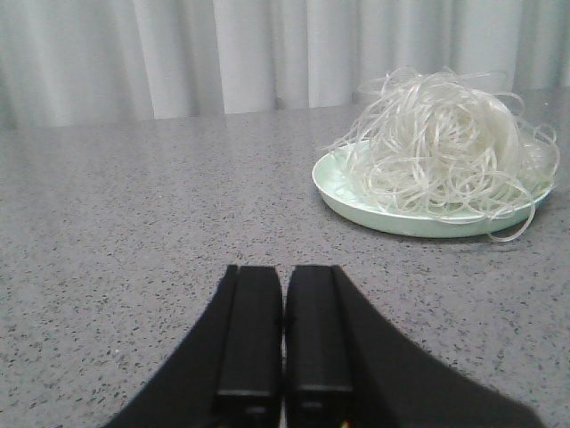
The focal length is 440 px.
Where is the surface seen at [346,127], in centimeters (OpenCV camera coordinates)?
(7.9, -8.8, 57.2)

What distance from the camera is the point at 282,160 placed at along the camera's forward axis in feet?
1.54

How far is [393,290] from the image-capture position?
9.88 inches

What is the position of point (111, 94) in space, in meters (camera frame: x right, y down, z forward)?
(-0.281, -0.160, 0.710)

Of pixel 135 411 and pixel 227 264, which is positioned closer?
pixel 135 411

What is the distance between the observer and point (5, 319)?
25.5cm

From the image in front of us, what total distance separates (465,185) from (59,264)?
11.25 inches

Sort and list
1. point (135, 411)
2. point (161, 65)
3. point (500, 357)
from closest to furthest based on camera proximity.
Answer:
point (135, 411) → point (500, 357) → point (161, 65)

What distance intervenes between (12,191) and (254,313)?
0.45 metres

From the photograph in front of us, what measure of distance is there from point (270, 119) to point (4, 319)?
0.45m

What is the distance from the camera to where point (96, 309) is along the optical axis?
25.7 cm

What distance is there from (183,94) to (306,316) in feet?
2.15

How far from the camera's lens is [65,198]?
42.1 cm

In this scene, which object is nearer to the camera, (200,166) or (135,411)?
(135,411)

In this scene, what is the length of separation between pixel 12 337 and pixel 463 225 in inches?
10.83

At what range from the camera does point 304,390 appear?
75 mm

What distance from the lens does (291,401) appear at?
0.253 feet

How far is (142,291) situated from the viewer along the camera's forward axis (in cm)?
27.0

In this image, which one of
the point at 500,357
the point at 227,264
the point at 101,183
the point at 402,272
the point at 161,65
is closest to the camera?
the point at 500,357

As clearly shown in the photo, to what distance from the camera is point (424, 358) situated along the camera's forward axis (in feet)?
0.24

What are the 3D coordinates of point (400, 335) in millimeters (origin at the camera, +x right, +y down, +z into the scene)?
(21, 26, 80)

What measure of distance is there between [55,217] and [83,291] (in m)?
0.14

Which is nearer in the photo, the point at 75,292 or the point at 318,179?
the point at 75,292
